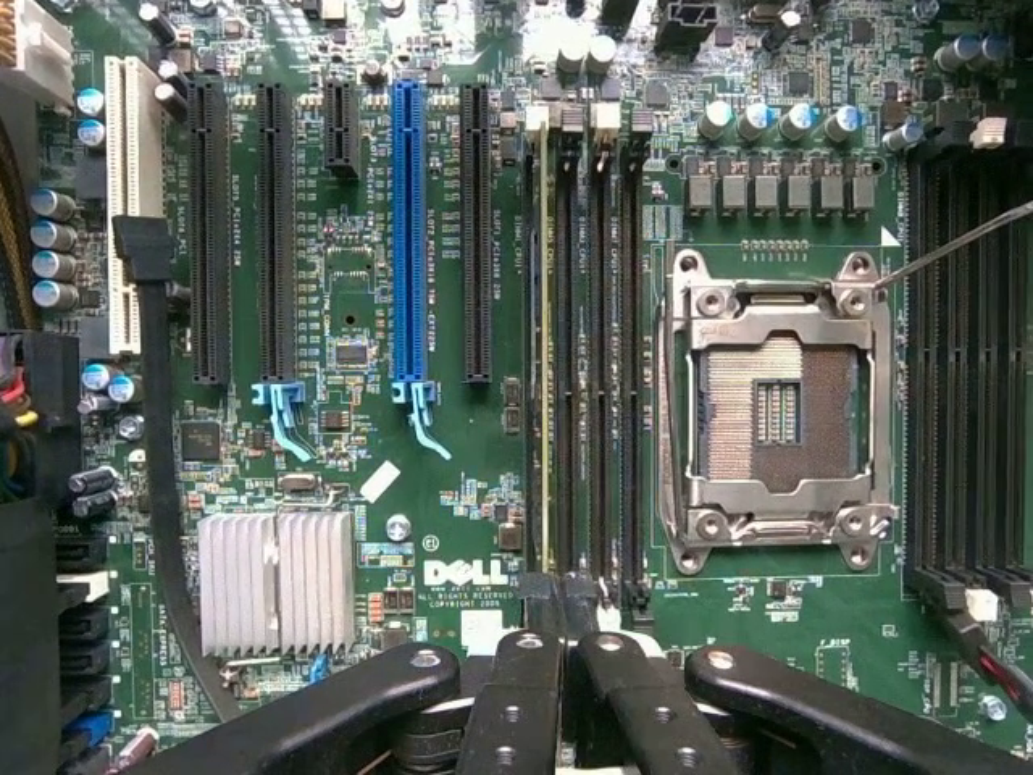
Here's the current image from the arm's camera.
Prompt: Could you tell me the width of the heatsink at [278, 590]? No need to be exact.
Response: approx. 2 inches

